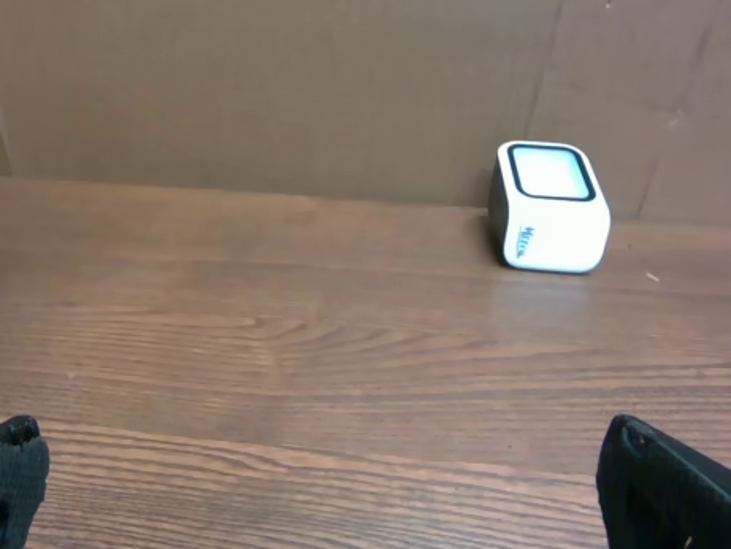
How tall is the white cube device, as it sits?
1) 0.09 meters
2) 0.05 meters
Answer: 1) 0.09 meters
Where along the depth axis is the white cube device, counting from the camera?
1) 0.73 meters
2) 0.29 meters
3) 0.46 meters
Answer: 3) 0.46 meters
